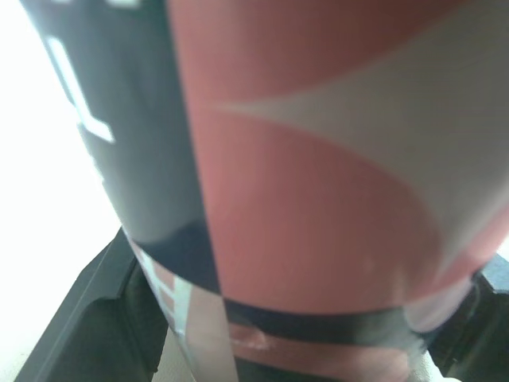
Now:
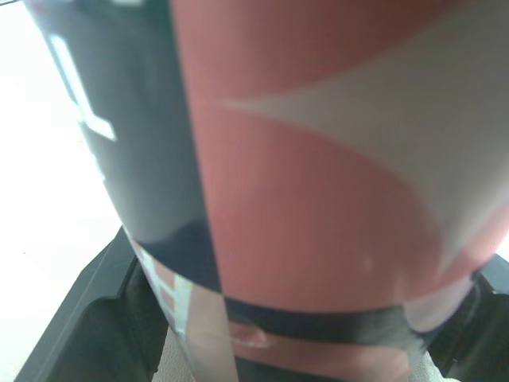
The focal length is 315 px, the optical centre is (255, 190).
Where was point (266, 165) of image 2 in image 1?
moved
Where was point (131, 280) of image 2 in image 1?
on the gripper
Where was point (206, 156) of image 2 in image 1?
moved
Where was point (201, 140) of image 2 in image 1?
moved
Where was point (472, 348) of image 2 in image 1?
on the gripper
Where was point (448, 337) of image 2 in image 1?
on the gripper
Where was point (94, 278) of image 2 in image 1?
on the gripper
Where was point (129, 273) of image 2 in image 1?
on the gripper
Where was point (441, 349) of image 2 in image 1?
on the gripper
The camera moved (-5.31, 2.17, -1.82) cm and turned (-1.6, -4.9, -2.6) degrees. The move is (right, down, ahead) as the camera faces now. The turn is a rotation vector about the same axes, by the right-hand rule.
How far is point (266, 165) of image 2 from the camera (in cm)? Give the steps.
Match in image 1: it moved, so can't triangulate
Estimated depth ≈ 4.1 cm
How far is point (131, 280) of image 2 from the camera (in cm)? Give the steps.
Match in image 1: it moves with the camera, so can't triangulate
Estimated depth ≈ 6.1 cm
